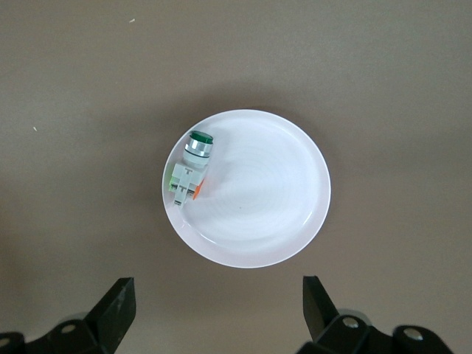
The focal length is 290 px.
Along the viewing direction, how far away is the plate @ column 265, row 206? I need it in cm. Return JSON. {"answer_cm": 33.2}
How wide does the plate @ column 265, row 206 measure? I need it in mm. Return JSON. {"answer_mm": 184}
